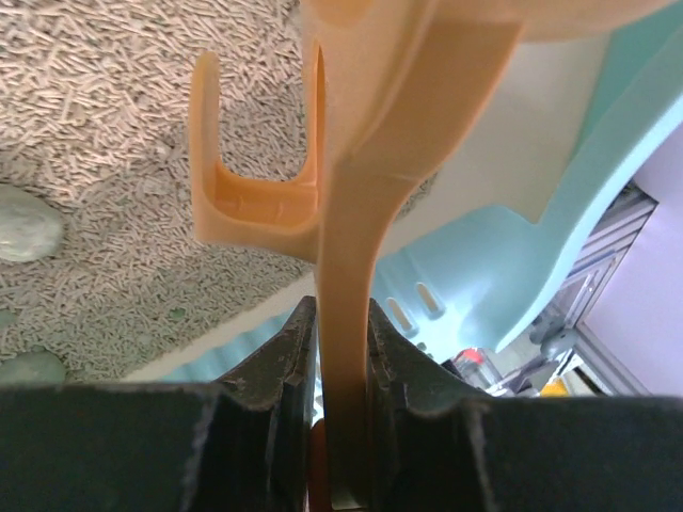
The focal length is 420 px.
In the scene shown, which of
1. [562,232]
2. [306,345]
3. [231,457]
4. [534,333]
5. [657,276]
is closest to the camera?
[231,457]

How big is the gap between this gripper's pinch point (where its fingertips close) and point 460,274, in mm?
50

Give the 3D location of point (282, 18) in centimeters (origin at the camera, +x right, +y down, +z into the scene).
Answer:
(-2.3, -8.8, 15.3)

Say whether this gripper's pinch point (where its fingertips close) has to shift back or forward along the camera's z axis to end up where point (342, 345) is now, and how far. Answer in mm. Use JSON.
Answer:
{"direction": "back", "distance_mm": 58}

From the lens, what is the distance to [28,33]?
0.126m

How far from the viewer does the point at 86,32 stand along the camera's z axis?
13.3 cm

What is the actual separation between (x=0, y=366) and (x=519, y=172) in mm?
251

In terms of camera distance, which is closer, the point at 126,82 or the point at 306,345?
the point at 306,345

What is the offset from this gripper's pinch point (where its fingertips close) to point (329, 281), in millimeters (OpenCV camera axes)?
(-1, -12, -64)

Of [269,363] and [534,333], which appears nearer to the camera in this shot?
[269,363]

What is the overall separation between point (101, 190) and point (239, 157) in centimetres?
5.7

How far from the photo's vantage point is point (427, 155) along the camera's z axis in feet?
0.225

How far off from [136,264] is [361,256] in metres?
0.152

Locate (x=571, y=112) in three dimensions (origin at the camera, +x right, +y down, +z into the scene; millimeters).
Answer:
(76, -48, 139)

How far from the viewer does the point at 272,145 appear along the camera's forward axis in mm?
185

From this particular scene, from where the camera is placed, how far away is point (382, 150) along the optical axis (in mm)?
69

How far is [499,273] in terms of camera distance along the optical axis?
163 mm

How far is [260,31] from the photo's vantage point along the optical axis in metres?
0.154

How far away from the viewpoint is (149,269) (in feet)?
0.653

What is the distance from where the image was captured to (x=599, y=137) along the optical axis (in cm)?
10.1

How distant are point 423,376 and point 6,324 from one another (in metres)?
0.194

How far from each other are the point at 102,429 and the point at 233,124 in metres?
0.159

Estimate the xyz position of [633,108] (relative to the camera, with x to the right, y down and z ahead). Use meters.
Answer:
(0.063, -0.032, 0.090)

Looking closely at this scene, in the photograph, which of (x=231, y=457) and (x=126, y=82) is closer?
(x=231, y=457)

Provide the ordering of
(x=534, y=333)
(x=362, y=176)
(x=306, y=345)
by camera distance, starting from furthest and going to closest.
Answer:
(x=534, y=333) > (x=306, y=345) > (x=362, y=176)

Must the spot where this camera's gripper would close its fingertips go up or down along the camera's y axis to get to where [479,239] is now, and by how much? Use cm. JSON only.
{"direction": "up", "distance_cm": 2.3}

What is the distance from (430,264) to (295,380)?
9.8 cm
